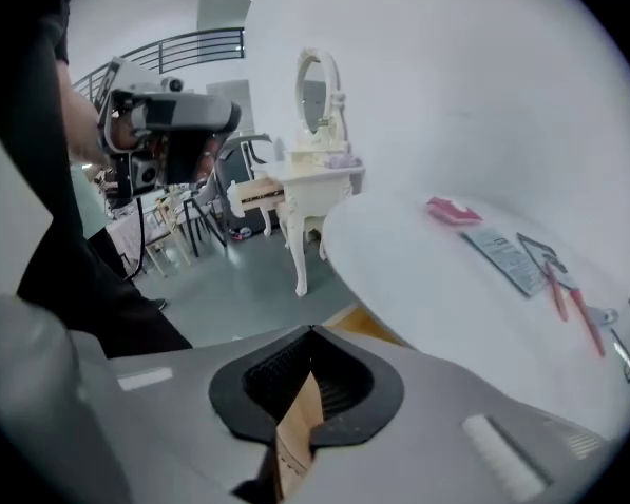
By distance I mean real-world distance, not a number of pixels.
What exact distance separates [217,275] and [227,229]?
1041mm

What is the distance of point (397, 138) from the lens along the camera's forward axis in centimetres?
57.1

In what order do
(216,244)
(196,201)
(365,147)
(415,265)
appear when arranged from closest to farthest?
(415,265), (365,147), (196,201), (216,244)

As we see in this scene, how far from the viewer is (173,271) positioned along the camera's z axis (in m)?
1.497

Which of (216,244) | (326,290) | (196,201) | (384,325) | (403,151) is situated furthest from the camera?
(216,244)

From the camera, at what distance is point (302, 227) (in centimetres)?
82.1

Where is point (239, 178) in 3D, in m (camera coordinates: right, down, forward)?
(-0.844, -0.817, 1.590)

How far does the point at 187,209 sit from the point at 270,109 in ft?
5.222

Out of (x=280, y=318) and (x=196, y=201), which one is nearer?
(x=280, y=318)

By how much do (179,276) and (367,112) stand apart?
2125 mm

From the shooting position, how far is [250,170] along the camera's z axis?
1541 mm

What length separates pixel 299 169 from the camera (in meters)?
0.854

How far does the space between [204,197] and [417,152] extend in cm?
188.9

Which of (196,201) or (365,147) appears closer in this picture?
(365,147)

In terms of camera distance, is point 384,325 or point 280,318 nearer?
point 384,325

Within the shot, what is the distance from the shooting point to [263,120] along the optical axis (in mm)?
1962

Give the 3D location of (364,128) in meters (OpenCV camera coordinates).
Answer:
(0.257, -0.647, 0.690)

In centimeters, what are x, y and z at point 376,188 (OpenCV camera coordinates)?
(32.5, -34.1, 78.5)

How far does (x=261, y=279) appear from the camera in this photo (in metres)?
1.291

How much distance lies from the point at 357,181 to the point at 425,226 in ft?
2.474

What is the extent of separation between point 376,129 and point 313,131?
23.33 inches

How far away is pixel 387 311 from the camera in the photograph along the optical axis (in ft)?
0.424

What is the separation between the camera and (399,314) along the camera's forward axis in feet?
0.410
